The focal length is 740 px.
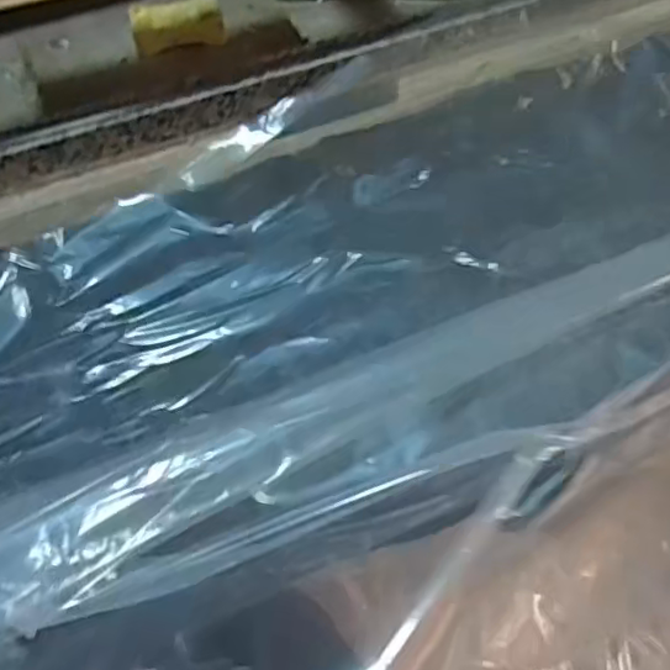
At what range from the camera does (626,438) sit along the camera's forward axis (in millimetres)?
296

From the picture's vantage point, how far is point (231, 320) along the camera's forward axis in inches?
13.30

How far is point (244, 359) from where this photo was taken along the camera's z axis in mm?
330

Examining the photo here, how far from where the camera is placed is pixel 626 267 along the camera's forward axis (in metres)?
0.36

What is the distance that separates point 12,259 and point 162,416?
9.9 cm

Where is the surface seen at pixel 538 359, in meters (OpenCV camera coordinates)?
(0.092, 0.011, 0.337)

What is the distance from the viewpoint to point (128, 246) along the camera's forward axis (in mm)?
345

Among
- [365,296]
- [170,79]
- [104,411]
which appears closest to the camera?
[104,411]

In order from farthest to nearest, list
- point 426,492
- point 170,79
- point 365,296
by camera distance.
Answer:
1. point 170,79
2. point 365,296
3. point 426,492

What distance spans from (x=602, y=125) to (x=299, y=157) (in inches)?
6.61

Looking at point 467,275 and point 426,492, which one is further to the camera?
point 467,275

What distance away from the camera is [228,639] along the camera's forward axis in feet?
1.07

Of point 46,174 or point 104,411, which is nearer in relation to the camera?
point 104,411

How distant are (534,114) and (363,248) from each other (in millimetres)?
134

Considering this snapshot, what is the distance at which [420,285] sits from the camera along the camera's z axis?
0.35 m

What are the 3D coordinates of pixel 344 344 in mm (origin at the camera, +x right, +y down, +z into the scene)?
(4, 4, 337)

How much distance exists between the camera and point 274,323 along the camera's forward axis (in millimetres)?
339

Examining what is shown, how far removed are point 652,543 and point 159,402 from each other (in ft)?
2.05

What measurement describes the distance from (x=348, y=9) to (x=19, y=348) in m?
0.29

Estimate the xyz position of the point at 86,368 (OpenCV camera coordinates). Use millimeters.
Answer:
(-109, 15, 323)

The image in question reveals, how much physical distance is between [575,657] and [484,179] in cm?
57.3

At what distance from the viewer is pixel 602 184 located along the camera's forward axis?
39.2 centimetres

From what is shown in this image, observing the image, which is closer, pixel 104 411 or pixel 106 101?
pixel 104 411
